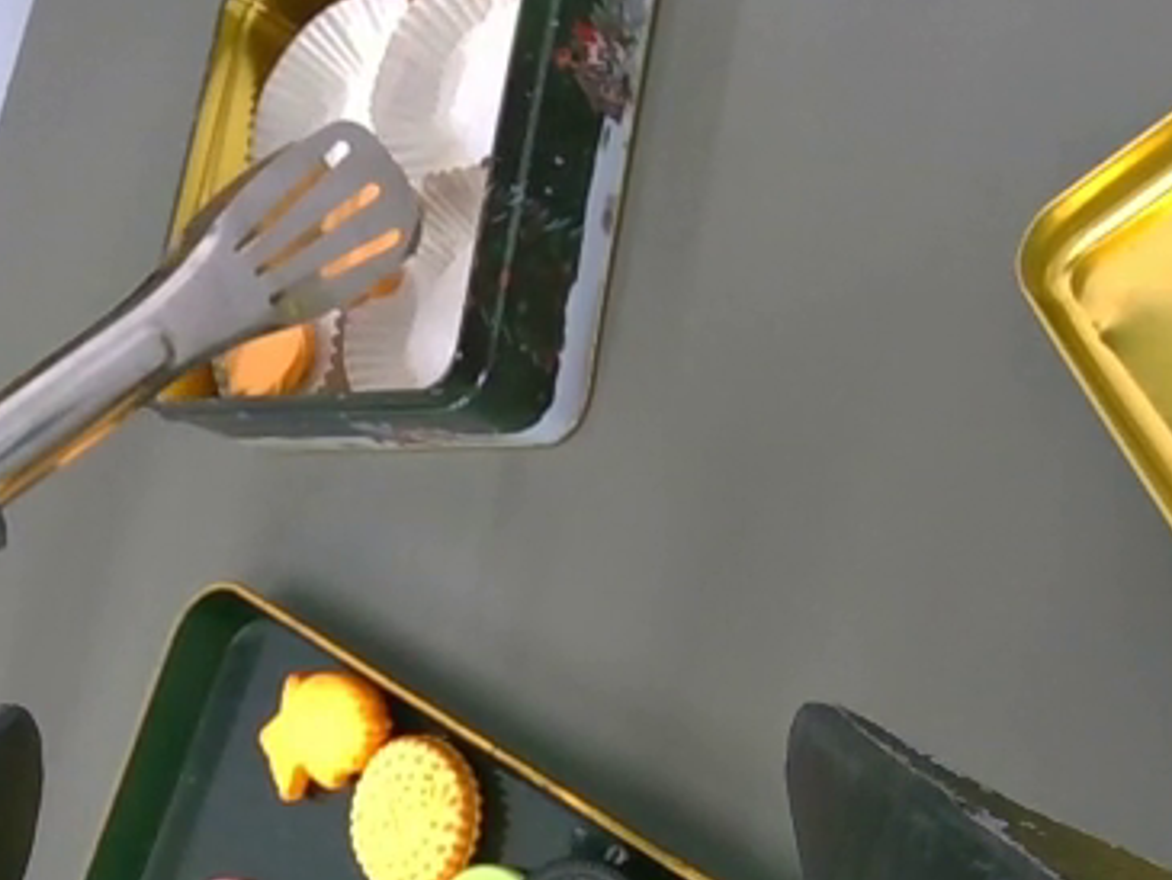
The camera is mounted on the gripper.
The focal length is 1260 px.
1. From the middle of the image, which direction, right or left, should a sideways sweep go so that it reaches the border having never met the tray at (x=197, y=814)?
right
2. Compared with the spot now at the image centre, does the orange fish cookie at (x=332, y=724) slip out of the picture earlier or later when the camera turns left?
later
